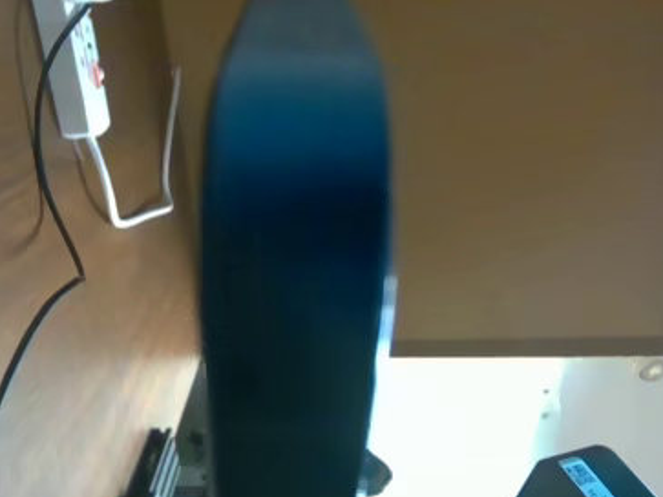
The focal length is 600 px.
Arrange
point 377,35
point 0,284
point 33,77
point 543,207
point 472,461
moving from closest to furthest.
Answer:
point 0,284
point 33,77
point 377,35
point 543,207
point 472,461

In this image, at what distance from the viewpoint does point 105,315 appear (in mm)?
531

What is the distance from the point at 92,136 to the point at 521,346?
0.727m

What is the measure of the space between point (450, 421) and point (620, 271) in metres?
1.967

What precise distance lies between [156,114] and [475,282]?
526 millimetres

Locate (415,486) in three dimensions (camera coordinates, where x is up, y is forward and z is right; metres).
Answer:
(-1.140, 2.822, 0.398)

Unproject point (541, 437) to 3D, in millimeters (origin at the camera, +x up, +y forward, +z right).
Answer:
(-884, 2797, 974)

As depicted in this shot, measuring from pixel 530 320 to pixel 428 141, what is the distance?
0.327 metres

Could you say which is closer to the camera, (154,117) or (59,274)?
(59,274)

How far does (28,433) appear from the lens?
38.2 cm

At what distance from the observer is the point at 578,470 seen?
0.596 feet

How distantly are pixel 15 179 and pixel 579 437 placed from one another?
115.03 inches

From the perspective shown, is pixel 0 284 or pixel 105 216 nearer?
pixel 0 284

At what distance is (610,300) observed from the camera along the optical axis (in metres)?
0.930

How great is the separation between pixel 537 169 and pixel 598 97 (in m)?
0.120

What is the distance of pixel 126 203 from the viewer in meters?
0.613

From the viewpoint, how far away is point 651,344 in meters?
0.947

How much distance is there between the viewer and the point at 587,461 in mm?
184

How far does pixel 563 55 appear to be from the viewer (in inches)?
32.50

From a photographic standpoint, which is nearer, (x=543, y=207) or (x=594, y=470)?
(x=594, y=470)

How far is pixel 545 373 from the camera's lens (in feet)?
8.793

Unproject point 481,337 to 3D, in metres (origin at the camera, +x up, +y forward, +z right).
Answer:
(-0.141, 0.952, 0.235)

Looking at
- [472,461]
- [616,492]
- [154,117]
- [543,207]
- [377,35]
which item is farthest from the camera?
[472,461]
